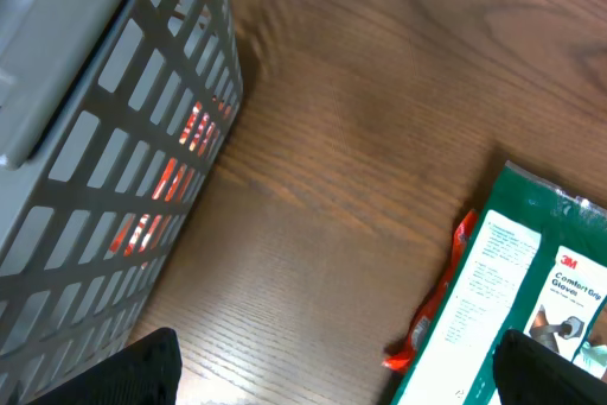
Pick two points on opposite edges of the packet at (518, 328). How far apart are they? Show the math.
Real size: about 12.5 cm
Edge pixels: (447, 294), (574, 356)
Size in pixels = sqrt((574 - 447)^2 + (356 - 294)^2) = 141 px
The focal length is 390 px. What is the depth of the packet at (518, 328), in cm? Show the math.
Depth = focal length * real size / size in pixels = 390 * 12.5 / 141 = 34.6 cm
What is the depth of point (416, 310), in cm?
37.0
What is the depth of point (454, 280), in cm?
32.7
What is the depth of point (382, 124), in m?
0.379
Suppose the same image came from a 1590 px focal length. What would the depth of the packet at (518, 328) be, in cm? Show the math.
Depth = focal length * real size / size in pixels = 1590 * 12.5 / 141 = 141.0 cm
